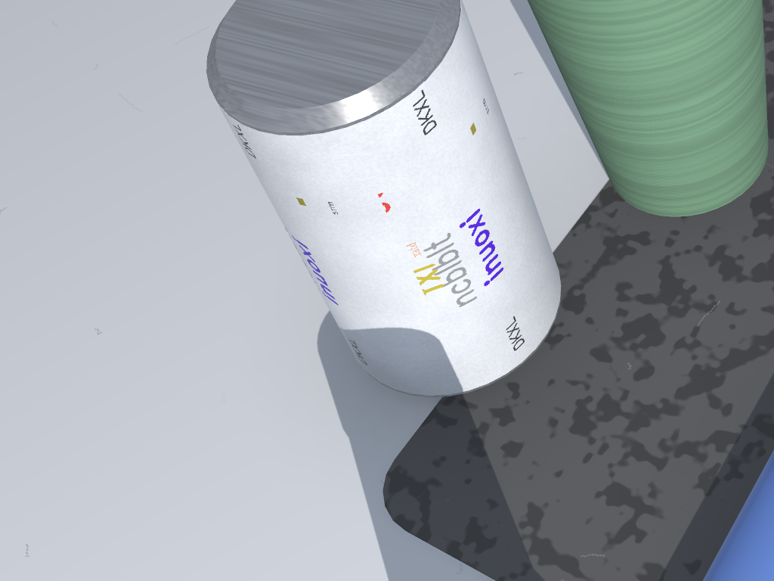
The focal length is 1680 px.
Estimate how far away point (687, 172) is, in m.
0.48
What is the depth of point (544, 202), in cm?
51.9
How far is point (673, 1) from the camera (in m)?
0.42
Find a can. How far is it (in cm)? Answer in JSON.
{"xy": [393, 182], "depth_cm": 41.0}
